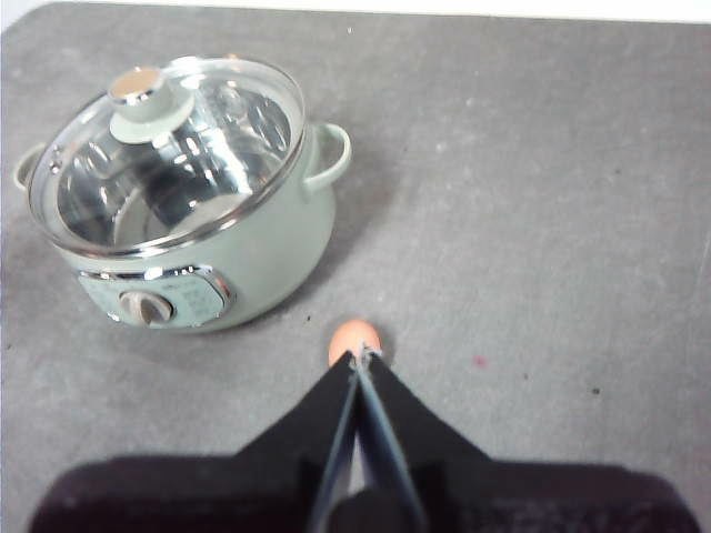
Report the vector from the camera to the egg as three numbers in millimeters, with axes x right, y down, z forward.
=> (-9, 56, 407)
How is the lid positioned relative to the camera? Give its x, y, z in millimeters, where the axes are x right, y down, z forward.
=> (-173, -122, 496)
so where's the knob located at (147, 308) relative to the camera? x, y, z please, in millimeters, axes x right, y down, z forward.
=> (-168, 33, 389)
